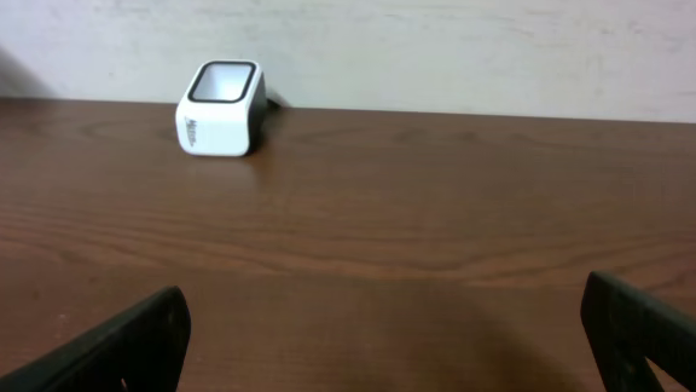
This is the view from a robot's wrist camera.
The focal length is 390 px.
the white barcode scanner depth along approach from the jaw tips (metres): 0.378
